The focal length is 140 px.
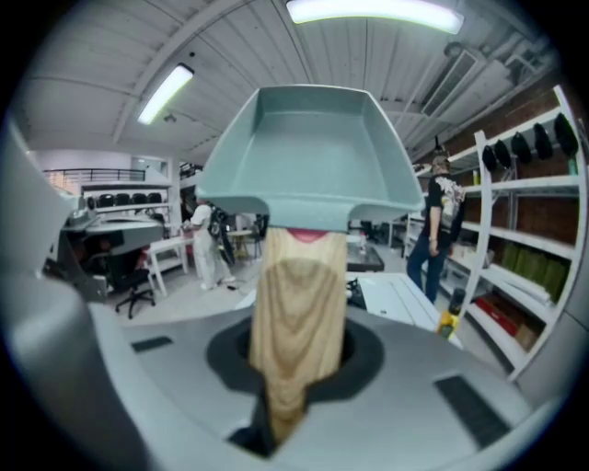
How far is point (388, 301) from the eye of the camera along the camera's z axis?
1.602 ft

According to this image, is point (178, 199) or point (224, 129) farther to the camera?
point (178, 199)

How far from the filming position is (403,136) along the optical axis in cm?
241.3

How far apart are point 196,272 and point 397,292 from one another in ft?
10.54

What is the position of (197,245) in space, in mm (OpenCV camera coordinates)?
(-1530, 217, 1821)

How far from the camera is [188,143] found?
244.7 cm

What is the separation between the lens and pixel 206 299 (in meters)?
1.63

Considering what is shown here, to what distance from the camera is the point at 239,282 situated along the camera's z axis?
7.009 feet

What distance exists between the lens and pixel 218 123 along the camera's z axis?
2.03 metres

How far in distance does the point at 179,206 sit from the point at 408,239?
5.36 meters

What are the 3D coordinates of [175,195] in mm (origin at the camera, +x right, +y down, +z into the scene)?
(-2902, -840, 2575)

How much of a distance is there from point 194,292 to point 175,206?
2.19m

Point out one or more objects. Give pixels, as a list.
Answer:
- pan [313,155]
- wooden handle [299,303]

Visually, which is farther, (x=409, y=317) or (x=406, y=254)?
(x=406, y=254)

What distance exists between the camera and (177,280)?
2.03 m

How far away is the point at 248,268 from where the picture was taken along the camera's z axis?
2.76 m

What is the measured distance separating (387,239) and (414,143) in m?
2.93

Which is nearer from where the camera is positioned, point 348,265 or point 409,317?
point 409,317
